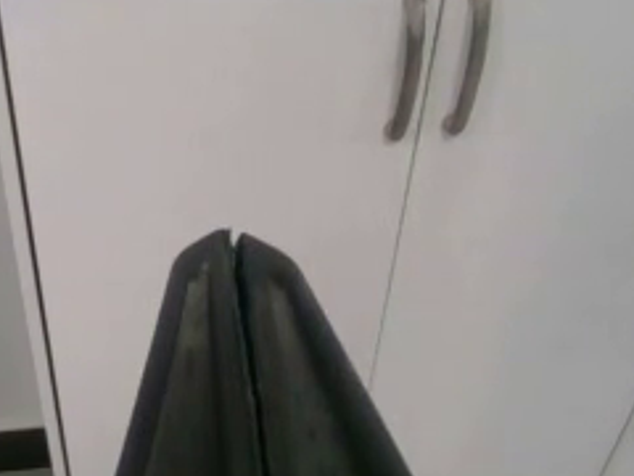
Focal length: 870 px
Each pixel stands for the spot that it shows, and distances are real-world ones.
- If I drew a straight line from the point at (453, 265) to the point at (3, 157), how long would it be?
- 13.4 in
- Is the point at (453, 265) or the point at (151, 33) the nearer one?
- the point at (151, 33)
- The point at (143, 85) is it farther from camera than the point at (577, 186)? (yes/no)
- no
